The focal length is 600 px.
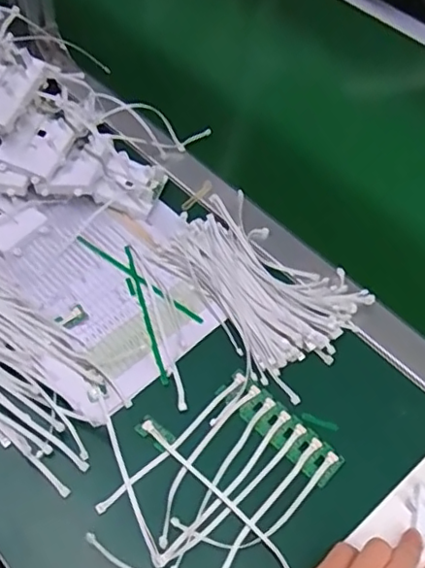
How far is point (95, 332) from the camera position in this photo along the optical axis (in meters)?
0.522

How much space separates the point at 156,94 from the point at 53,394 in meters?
0.667

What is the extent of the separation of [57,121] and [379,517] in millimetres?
454

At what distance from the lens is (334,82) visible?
1.117 meters

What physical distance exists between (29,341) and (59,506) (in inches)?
5.48

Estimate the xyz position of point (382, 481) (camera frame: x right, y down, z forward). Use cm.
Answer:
(13.4, 15.5, 47.8)

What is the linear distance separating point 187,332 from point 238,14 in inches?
25.86

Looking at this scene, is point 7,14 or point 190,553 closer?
point 190,553

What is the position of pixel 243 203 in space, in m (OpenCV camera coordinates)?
(0.031, -0.083, 0.625)

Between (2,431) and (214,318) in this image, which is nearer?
(2,431)

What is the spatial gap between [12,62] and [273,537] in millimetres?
484

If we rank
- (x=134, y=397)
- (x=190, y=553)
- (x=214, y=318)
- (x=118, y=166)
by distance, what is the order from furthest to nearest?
1. (x=118, y=166)
2. (x=214, y=318)
3. (x=134, y=397)
4. (x=190, y=553)

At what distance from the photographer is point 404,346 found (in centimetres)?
58.8

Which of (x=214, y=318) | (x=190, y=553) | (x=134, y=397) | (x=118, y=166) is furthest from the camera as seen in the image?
(x=118, y=166)

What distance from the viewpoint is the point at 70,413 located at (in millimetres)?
468

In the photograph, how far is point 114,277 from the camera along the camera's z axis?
559 mm

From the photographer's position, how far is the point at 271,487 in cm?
46.1

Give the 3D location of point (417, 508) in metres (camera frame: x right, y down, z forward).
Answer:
(0.154, 0.169, 0.460)

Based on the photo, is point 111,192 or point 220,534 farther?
point 111,192

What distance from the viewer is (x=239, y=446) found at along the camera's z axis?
478 millimetres

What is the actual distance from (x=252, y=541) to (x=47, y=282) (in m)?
0.285

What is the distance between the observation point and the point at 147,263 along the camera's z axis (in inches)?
22.64

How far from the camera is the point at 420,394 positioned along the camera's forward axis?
0.526 m
